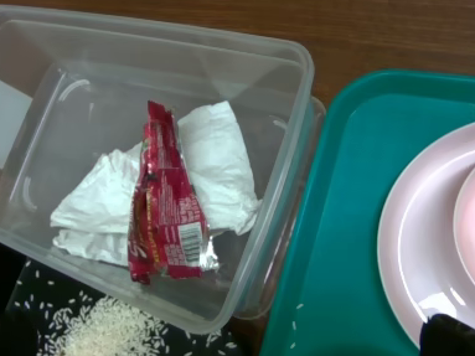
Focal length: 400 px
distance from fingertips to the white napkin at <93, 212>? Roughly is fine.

25cm

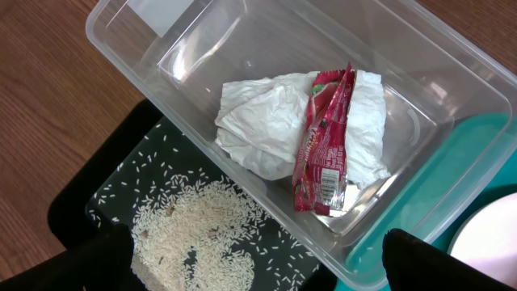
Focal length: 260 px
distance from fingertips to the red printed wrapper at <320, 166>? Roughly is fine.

16cm

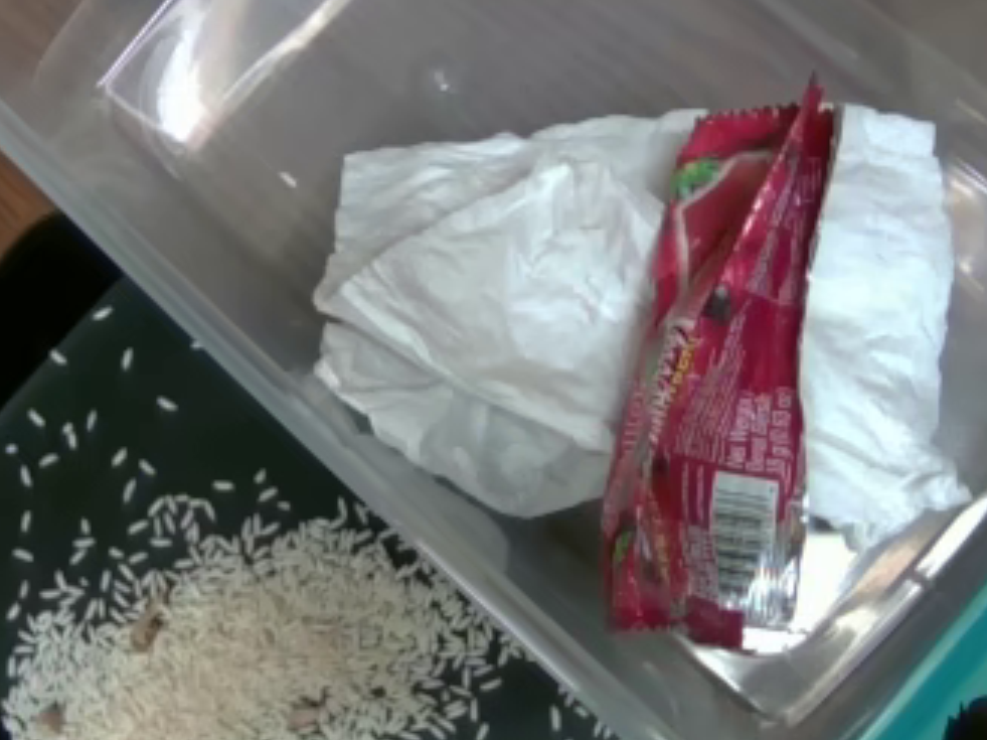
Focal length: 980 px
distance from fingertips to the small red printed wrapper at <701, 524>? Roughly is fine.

15cm

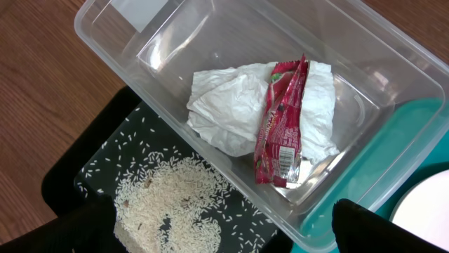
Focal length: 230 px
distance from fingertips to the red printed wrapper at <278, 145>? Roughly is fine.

16cm

